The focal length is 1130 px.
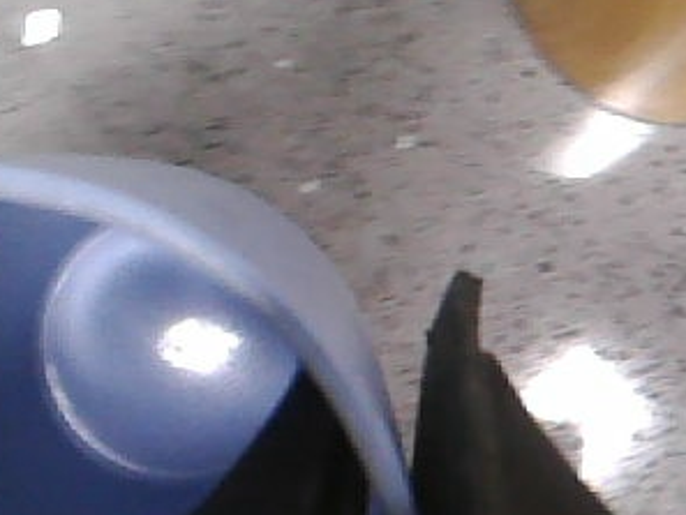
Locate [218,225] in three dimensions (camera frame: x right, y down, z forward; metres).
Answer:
(-0.012, -0.003, 0.106)

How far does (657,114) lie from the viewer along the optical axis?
0.802 feet

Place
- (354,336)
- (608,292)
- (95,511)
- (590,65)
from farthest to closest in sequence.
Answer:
1. (608,292)
2. (590,65)
3. (95,511)
4. (354,336)

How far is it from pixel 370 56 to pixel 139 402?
110 mm

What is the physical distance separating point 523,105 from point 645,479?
8.7 centimetres

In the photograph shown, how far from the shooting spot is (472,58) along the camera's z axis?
0.257 meters

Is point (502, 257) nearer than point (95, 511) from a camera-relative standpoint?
No

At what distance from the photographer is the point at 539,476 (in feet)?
0.291

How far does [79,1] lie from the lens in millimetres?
262

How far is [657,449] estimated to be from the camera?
25.1 centimetres

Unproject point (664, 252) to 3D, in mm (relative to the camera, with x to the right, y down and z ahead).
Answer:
(73, -1, 253)

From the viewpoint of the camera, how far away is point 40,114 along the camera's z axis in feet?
0.853

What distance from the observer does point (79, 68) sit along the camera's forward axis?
0.260m

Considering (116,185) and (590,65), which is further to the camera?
(590,65)

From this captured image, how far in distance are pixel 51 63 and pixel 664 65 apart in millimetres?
137

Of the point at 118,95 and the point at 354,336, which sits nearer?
the point at 354,336

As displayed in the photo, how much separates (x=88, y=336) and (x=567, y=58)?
0.121m

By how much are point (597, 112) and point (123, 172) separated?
0.166 m

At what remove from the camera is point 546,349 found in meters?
0.252

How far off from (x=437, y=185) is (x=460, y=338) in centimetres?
14.2

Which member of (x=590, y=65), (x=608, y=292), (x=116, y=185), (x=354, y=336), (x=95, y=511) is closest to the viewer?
(x=116, y=185)

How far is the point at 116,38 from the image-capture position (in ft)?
0.855

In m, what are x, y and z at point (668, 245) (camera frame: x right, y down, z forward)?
(0.074, -0.003, 0.253)
